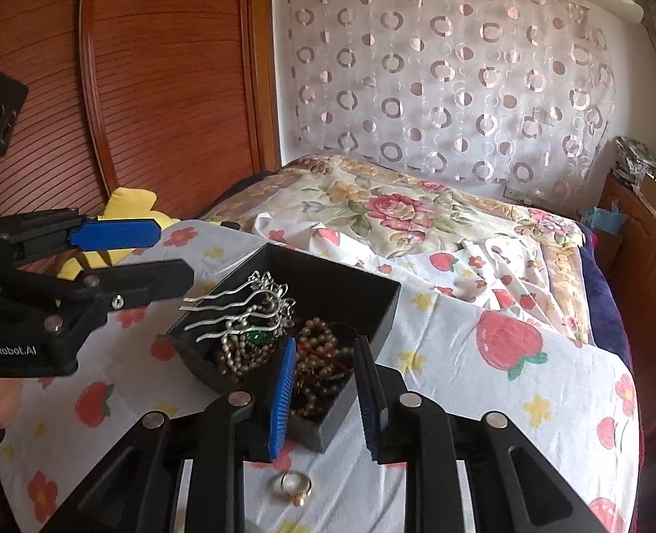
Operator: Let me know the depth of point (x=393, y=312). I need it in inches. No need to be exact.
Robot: 9 inches
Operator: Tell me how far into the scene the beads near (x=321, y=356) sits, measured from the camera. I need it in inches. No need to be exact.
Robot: 8 inches
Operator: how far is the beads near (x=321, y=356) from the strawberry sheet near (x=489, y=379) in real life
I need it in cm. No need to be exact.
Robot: 14 centimetres
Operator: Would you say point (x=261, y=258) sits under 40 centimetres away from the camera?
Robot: Yes
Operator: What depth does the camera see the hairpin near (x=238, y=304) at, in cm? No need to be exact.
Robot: 24 centimetres
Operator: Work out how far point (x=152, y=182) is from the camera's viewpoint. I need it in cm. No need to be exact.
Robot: 79 centimetres
